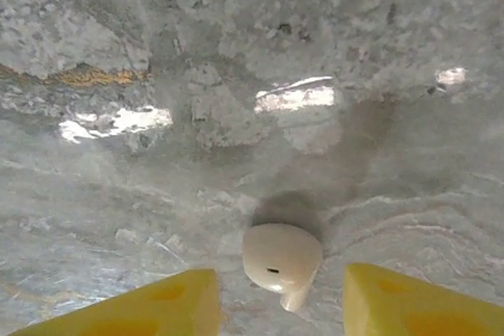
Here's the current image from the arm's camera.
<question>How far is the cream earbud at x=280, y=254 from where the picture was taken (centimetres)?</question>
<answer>about 10 centimetres</answer>
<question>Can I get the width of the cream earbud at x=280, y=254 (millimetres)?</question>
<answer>about 17 millimetres</answer>
